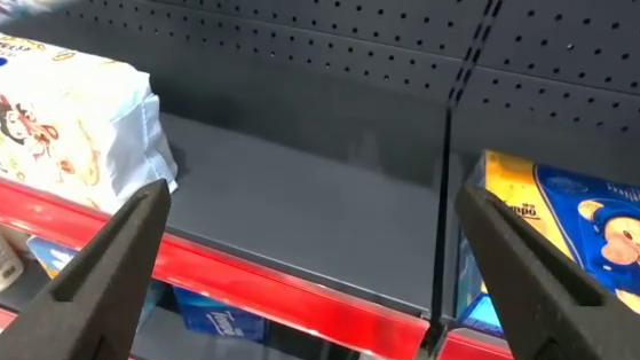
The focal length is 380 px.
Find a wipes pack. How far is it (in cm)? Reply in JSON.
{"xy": [38, 110], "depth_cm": 24.6}
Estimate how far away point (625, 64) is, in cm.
38.1
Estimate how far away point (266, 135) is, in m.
0.399
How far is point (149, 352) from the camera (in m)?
0.656
